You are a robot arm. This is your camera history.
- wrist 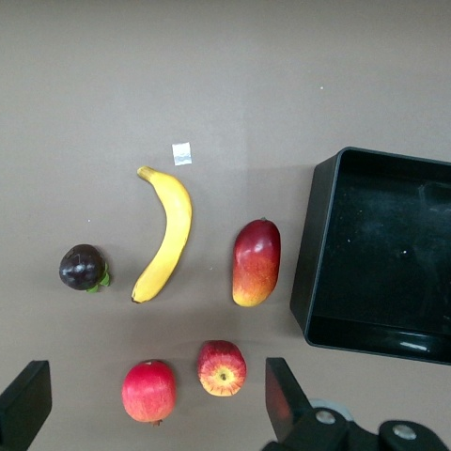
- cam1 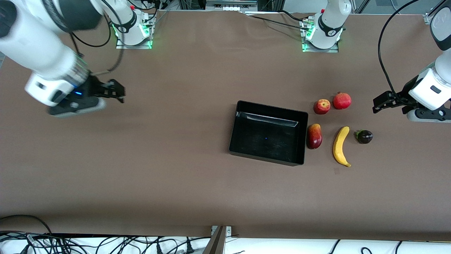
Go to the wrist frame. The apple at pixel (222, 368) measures 2.6in across.
